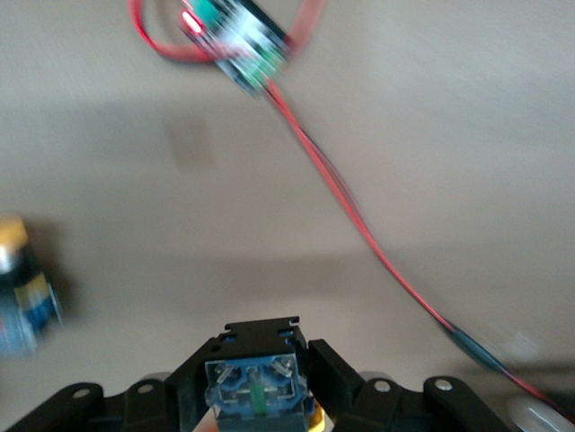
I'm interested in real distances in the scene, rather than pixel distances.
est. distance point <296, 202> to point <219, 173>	0.05 metres.
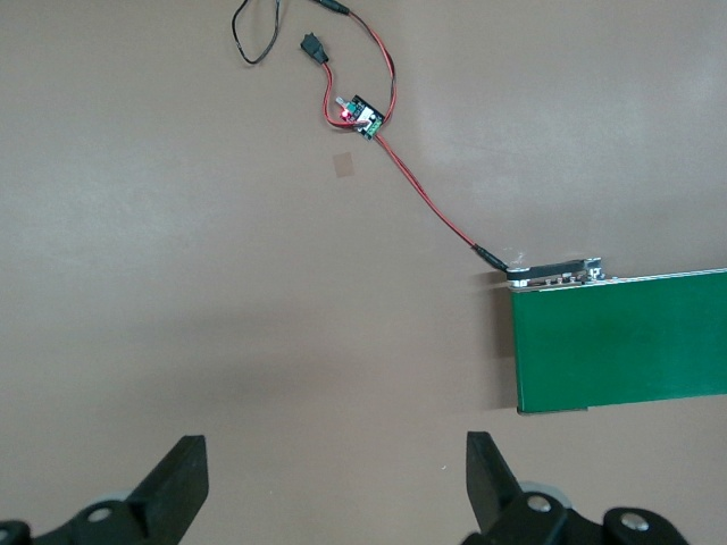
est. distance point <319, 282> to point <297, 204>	0.11 metres.
